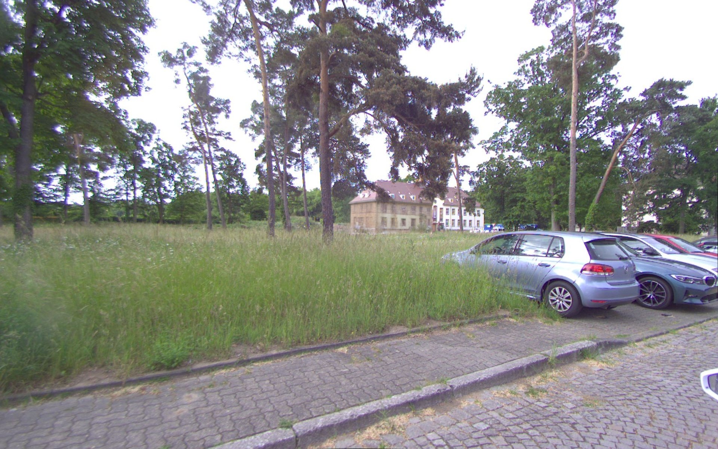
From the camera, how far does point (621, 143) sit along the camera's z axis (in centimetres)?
4833

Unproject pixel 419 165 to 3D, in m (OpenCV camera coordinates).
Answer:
(2.04, -2.09, 12.98)

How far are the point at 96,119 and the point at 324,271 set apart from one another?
15033 mm

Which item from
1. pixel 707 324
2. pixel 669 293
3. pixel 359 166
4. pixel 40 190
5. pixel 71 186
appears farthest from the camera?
pixel 71 186

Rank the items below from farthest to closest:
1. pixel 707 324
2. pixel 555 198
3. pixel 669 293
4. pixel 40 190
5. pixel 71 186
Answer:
pixel 71 186
pixel 40 190
pixel 555 198
pixel 669 293
pixel 707 324

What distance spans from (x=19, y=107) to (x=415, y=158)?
15.2m

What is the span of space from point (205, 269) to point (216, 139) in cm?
4834

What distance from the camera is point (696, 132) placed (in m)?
54.0

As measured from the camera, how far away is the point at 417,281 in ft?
19.6

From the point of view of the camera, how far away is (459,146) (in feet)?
31.3

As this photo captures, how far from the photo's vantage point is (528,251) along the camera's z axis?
7.09 meters

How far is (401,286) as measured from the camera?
576cm

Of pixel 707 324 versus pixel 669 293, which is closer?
pixel 707 324

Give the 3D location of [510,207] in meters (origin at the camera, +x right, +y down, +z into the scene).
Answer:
(31.34, -4.03, 77.58)

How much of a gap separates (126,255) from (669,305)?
9607mm

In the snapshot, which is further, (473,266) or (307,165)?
(307,165)

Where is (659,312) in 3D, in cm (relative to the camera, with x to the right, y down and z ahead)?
(556, 153, 688)

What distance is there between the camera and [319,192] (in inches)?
593

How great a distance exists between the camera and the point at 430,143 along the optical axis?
32.9 feet

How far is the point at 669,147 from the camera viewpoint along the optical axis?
5375cm

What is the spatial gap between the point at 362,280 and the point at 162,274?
2.84 m

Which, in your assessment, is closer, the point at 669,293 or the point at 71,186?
the point at 669,293

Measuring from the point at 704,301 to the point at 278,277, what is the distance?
933 cm
